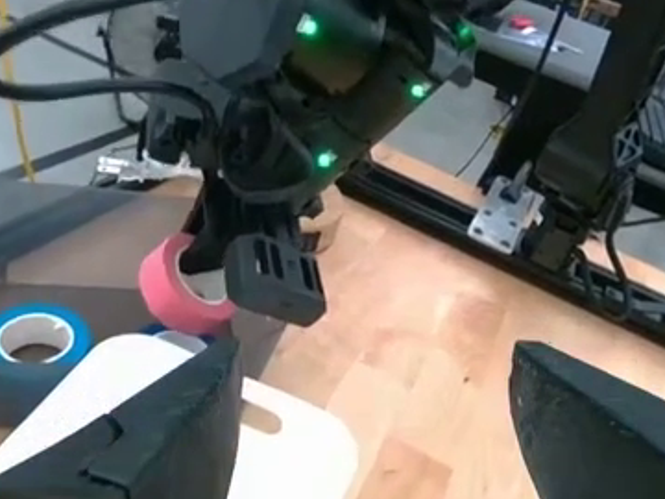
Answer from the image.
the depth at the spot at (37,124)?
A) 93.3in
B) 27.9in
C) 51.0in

A

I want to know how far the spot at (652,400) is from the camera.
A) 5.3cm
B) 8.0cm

B

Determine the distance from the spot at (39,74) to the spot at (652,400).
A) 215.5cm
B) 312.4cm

B

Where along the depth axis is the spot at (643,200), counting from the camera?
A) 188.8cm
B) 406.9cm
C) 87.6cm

C

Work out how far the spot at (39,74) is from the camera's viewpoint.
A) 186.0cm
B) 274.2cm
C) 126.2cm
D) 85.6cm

B

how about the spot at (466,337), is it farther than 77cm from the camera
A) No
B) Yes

A

